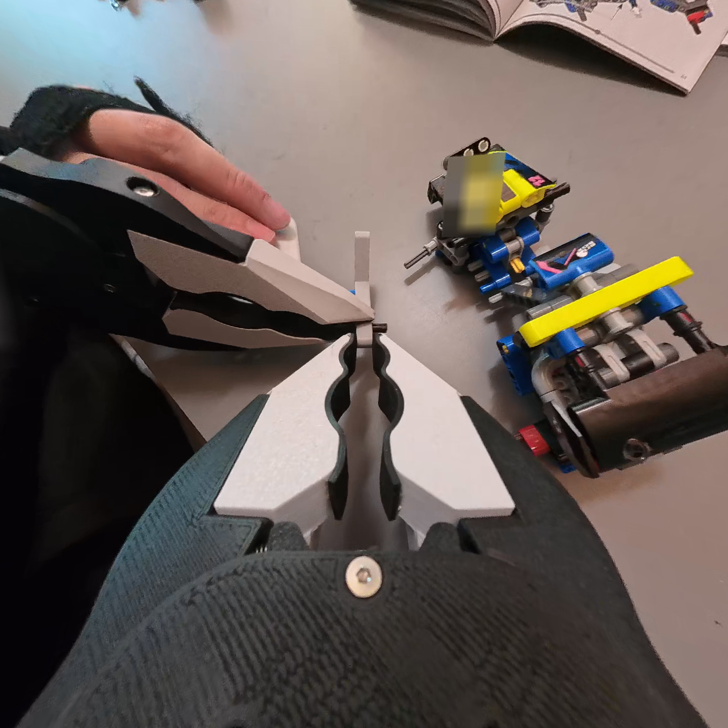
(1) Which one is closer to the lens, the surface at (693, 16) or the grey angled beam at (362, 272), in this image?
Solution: grey angled beam at (362, 272)
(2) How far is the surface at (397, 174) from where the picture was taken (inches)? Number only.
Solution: 8.4
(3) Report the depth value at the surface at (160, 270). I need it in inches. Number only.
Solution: 4.8
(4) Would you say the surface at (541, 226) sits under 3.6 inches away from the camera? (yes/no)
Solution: No
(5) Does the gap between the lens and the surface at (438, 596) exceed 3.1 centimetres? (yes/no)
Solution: Yes
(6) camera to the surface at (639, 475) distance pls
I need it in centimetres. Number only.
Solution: 15.3
